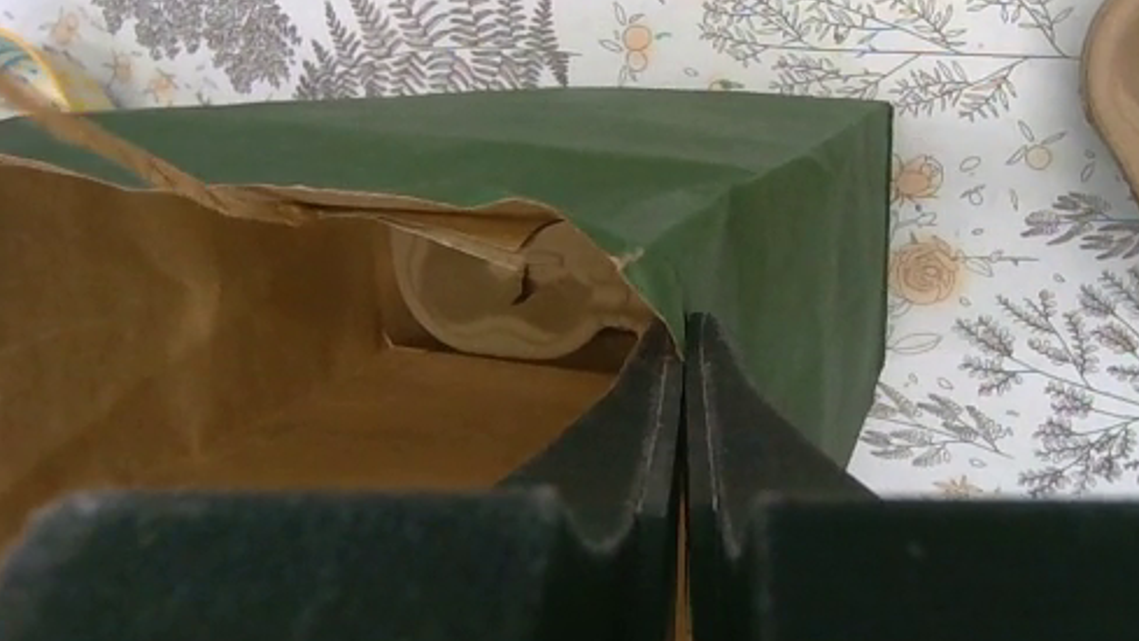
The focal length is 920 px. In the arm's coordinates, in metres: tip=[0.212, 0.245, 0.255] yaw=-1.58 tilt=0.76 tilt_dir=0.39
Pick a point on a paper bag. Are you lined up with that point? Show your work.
Paper bag: at (744, 196)
Spot straight below the gripper: (747, 288)
Gap right in the image ≈ 0.001 m
Gap up in the image ≈ 0.019 m
Image right, in the arm's axes = (cos(yaw), sin(yaw)) = (cos(-1.58), sin(-1.58)) = (-0.009, -1.000)
Image up, in the arm's axes = (-sin(yaw), cos(yaw)) = (1.000, -0.009)
Move = gap right · image right + gap up · image up = 0.001 · (-0.009, -1.000) + 0.019 · (1.000, -0.009) = (0.019, -0.001) m
Goal = tip + move = (0.212, 0.245) + (0.019, -0.001) = (0.231, 0.244) m
Distance to move = √(0.019² + (-0.001)²) = 0.019 m
Lined up (within 0.02 m)? 0.019 < 0.02, so yes
